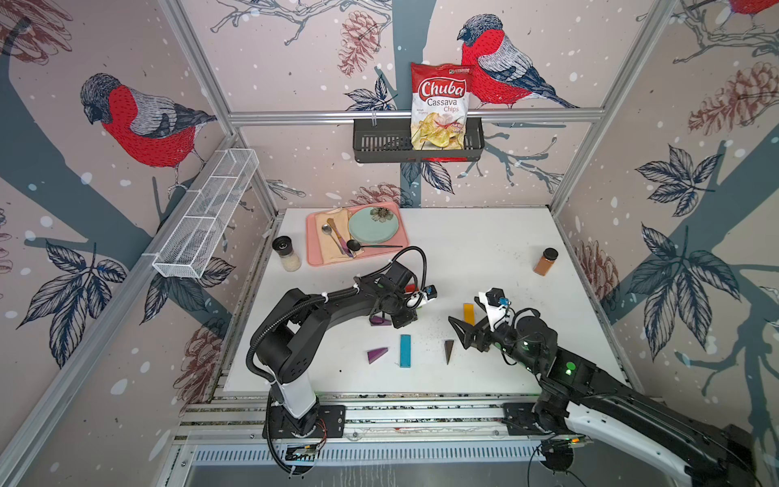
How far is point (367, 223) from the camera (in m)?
1.169
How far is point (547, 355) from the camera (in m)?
0.546
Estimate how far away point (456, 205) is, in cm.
125.6
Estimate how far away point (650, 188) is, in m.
0.796
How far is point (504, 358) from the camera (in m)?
0.679
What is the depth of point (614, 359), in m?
0.849
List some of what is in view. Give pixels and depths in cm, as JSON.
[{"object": "silver spoon", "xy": [327, 228], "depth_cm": 114.5}, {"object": "teal long block", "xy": [405, 339], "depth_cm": 87.7}, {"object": "black ladle spoon", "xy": [352, 245], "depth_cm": 108.8}, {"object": "brown spice jar black lid", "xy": [542, 267], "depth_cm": 99.1}, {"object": "pink tray", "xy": [345, 231], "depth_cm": 113.8}, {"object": "beige napkin on tray", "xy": [331, 254], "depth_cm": 107.8}]
